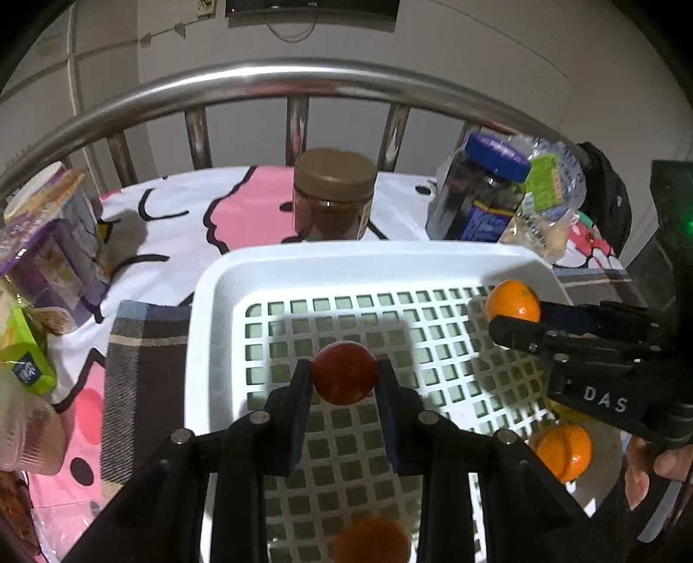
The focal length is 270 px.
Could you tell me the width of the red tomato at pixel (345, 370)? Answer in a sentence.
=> To fit around the red tomato at pixel (345, 370), the fingers should spread 2.8 cm.
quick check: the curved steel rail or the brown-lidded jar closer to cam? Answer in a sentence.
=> Between the brown-lidded jar and the curved steel rail, the nearer to the camera turns out to be the brown-lidded jar.
